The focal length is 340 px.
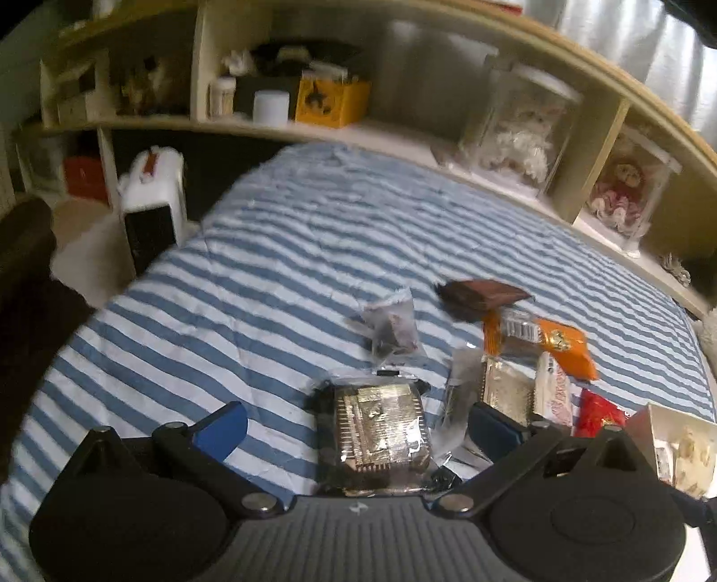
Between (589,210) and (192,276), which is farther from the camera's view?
(589,210)

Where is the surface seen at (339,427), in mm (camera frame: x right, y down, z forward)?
(-10, 54, 173)

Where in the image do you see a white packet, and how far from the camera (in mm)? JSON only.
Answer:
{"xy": [556, 396], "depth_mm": 212}

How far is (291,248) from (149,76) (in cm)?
68.2

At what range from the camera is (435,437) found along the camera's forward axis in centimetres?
21.1

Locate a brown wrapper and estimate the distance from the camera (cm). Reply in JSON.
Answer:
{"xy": [482, 294], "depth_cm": 27.0}

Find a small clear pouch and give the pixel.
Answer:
[395,329]

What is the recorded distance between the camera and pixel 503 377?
215mm

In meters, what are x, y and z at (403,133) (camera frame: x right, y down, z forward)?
(0.095, -0.395, 0.594)

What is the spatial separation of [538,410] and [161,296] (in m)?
0.28

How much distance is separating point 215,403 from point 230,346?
43 millimetres

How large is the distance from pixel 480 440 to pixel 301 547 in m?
0.10

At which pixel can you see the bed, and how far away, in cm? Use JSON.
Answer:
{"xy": [250, 285], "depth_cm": 24.6}

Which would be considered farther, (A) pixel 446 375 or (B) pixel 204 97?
(B) pixel 204 97

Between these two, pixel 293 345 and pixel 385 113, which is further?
pixel 385 113

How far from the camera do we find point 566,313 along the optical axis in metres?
0.32

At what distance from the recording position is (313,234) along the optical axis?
30.1 cm

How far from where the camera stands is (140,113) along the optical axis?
1.702ft

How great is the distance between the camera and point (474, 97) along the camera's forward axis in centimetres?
58.5

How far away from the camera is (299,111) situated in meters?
0.51

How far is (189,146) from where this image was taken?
552mm

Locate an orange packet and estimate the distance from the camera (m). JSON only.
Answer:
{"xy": [561, 343], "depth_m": 0.259}

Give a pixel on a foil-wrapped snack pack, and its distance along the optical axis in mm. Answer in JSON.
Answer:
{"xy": [379, 433], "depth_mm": 172}
